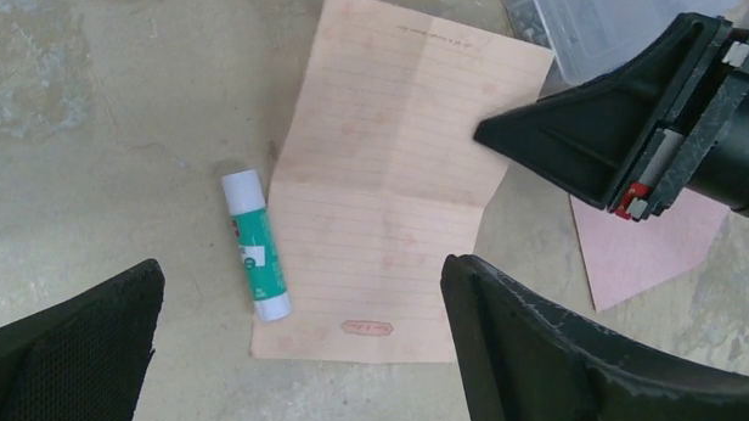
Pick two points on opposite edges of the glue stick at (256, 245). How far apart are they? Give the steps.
True size ≈ 8.1 cm
Edges: (238, 173), (276, 319)
Size in the image = √((276 − 238)² + (319 − 173)²) = 151 px
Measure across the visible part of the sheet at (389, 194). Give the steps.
True size ≈ 20.5 cm
Edges: (341, 359), (441, 20)
Size in the image = √((441 − 341)² + (359 − 20)²) = 353 px
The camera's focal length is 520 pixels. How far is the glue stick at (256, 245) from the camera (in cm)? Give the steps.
Distance = focal length × true size ÷ size in the image = 520 × 8.1 ÷ 151 = 27.9 cm
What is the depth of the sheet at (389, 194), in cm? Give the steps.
Distance = focal length × true size ÷ size in the image = 520 × 20.5 ÷ 353 = 30.2 cm
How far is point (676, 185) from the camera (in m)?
0.243
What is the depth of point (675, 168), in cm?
24.0
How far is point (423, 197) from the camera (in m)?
0.338
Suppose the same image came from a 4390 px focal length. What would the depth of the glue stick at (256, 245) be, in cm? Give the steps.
Distance = focal length × true size ÷ size in the image = 4390 × 8.1 ÷ 151 = 235.5 cm
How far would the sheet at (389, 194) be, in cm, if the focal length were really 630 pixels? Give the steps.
Distance = focal length × true size ÷ size in the image = 630 × 20.5 ÷ 353 = 36.6 cm
